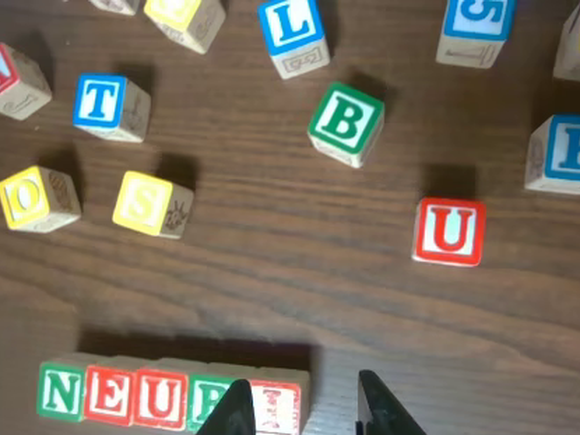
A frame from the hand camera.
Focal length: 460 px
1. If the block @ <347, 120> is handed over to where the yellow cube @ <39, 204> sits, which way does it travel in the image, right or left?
left
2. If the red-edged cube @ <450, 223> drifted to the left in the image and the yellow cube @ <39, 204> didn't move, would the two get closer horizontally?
yes
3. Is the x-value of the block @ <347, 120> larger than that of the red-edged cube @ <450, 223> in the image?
no
